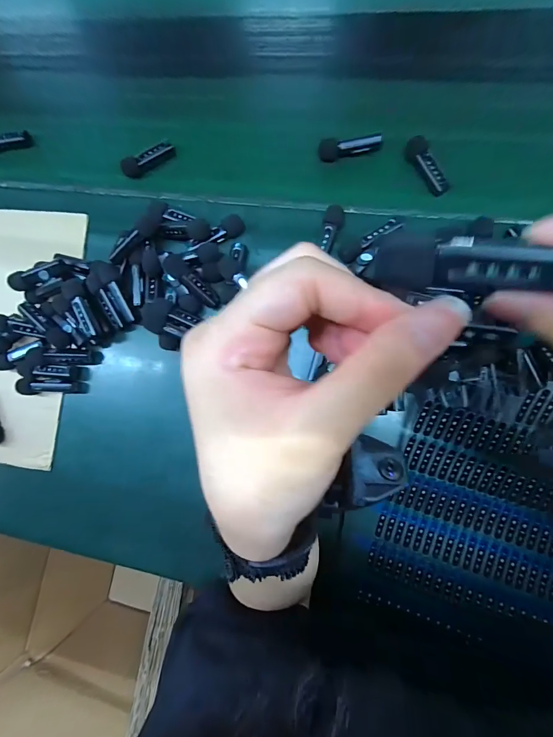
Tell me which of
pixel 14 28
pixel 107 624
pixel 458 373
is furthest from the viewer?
pixel 107 624

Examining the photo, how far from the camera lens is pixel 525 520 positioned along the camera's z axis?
29.3cm

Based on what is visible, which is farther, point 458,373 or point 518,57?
point 518,57

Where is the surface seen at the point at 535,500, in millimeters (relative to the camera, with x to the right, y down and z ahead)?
(229, 117, 289)

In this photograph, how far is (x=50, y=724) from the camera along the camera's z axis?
0.604 meters

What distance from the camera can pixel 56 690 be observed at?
62.5cm

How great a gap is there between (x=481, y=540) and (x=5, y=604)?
2.360ft

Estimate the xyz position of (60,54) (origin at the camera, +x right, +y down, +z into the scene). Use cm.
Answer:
(-47.0, -68.4, 70.8)

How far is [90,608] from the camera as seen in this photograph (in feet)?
2.435

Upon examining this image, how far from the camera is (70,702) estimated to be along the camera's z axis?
0.639 meters

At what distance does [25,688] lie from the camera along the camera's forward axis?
583 mm

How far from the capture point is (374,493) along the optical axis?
146mm

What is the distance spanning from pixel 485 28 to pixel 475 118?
0.148 meters

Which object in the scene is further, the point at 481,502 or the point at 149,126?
the point at 149,126

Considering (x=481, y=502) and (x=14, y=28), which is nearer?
(x=481, y=502)

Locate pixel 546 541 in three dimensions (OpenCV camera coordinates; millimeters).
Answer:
(240, 154, 290)

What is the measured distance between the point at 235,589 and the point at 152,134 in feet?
3.334

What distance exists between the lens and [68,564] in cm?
67.4

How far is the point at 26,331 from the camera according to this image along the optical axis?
356mm

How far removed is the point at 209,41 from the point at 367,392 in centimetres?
111.9

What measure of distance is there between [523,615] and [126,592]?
0.882 metres

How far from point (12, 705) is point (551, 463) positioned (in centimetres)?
89.3

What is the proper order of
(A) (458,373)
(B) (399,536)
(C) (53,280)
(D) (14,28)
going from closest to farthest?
(A) (458,373) → (B) (399,536) → (C) (53,280) → (D) (14,28)
